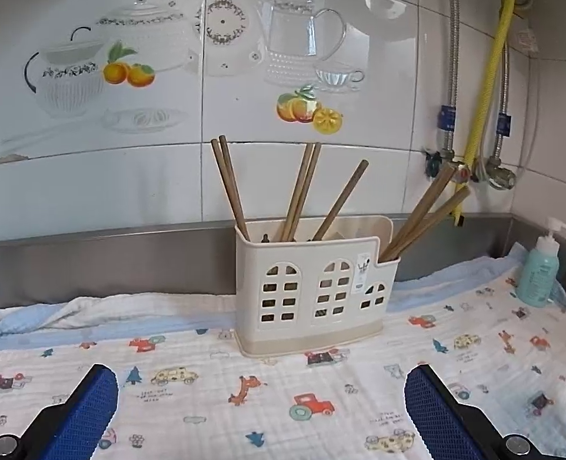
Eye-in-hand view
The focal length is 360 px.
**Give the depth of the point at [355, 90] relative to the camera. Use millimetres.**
498 millimetres

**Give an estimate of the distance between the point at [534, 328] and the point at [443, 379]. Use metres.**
0.238 metres

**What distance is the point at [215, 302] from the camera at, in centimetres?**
48.3 centimetres

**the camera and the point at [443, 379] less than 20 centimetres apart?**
no

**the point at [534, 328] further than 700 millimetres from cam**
no

